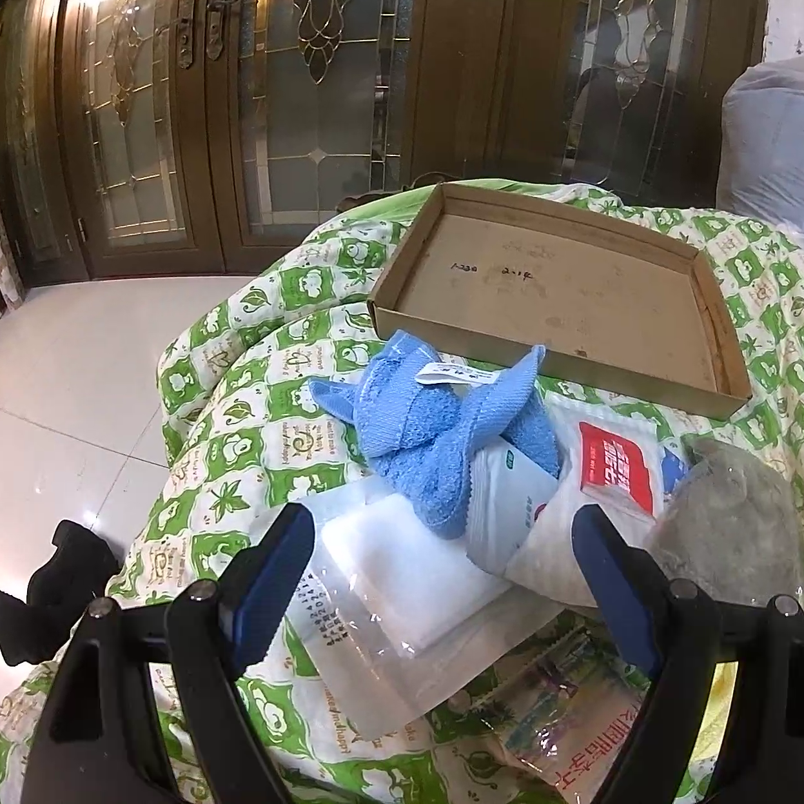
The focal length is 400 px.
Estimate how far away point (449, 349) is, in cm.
28.4
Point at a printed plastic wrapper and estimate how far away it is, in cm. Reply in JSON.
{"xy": [394, 616], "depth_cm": 15.2}
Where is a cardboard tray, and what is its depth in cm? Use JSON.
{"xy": [491, 275], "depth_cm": 34.1}
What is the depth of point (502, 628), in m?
0.149
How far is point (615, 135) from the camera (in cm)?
84.1
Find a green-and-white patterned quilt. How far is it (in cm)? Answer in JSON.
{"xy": [226, 383], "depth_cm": 27.6}
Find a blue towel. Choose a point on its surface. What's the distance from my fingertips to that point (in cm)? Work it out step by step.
Where the fingertips would meet: pixel (442, 505), depth ≈ 13.1 cm
Blue towel: pixel (420, 435), depth ≈ 17.1 cm
Ahead = object depth - fingertip depth = 17.1 - 13.1 = 4.0 cm
Right of the fingertips ≈ -1.0 cm
Down from the fingertips ≈ -2.0 cm
Straight-line distance = √(ahead² + right² + down²) = √(4.0² + (-1.0)² + (-2.0)²) = 4.6 cm
